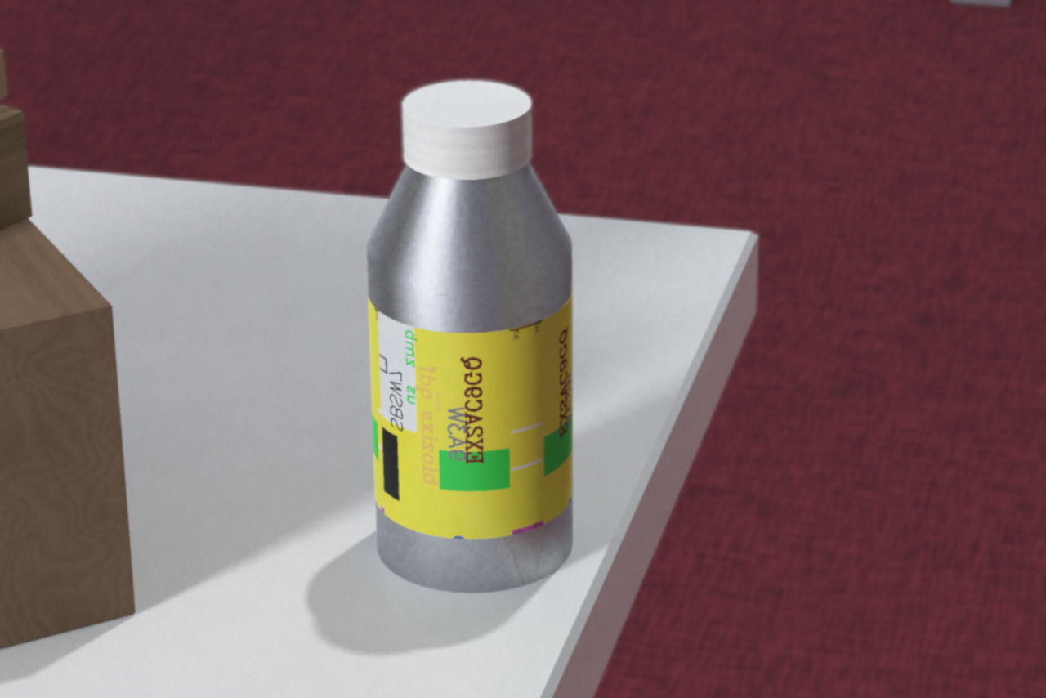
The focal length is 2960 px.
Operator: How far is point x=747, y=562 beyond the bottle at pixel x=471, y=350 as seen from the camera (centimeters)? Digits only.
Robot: 157.6
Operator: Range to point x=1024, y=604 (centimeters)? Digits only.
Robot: 220.5
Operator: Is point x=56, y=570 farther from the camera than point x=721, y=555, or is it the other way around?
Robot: point x=721, y=555
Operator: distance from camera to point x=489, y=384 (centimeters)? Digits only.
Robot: 69.3
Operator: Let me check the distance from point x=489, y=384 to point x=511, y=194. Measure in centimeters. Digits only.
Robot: 4.5
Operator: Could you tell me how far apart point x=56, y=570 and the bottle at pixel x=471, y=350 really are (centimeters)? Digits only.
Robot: 11.0
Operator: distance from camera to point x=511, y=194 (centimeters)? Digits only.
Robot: 68.5
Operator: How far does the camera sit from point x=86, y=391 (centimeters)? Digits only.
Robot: 67.9
